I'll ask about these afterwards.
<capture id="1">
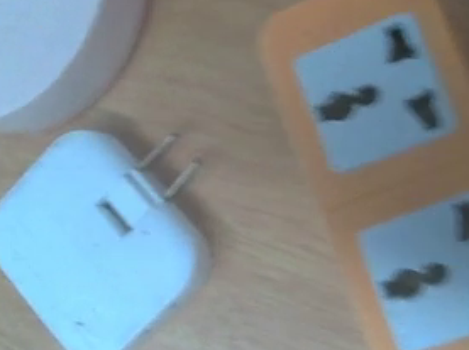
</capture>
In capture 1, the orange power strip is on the right.
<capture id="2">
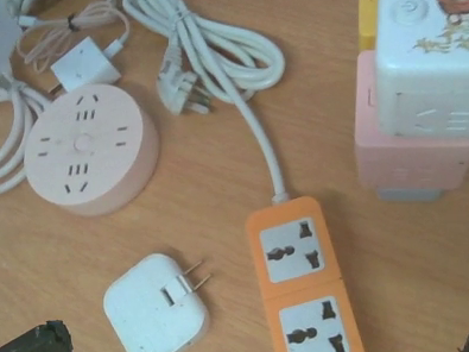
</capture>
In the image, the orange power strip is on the right.
